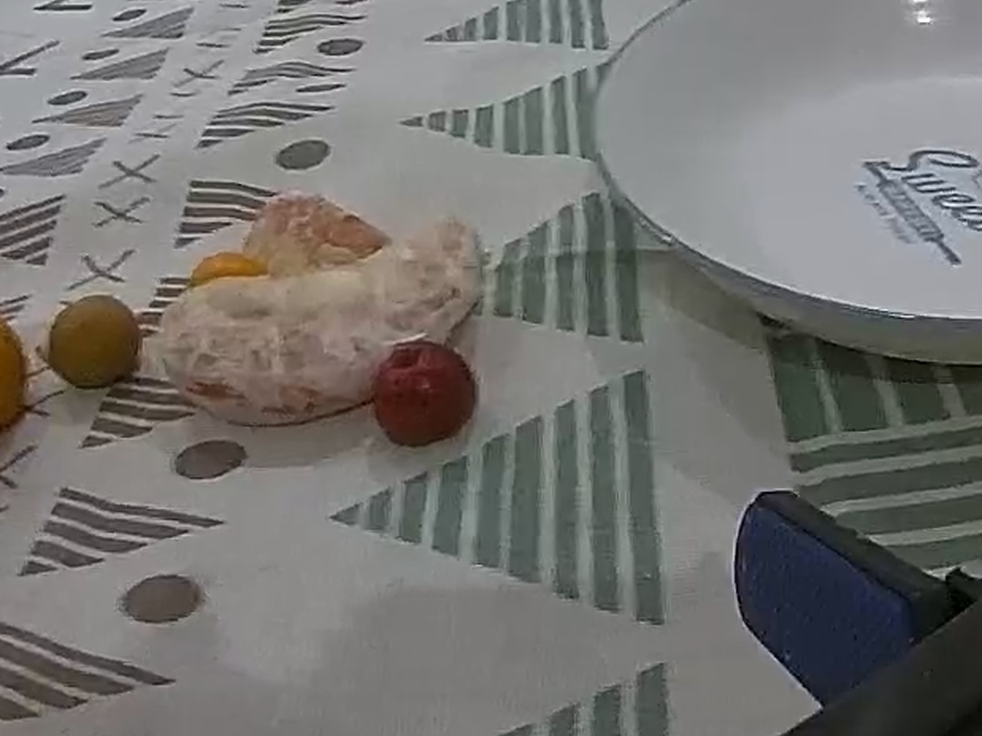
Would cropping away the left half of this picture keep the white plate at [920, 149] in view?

yes

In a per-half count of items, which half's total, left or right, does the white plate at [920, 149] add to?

right

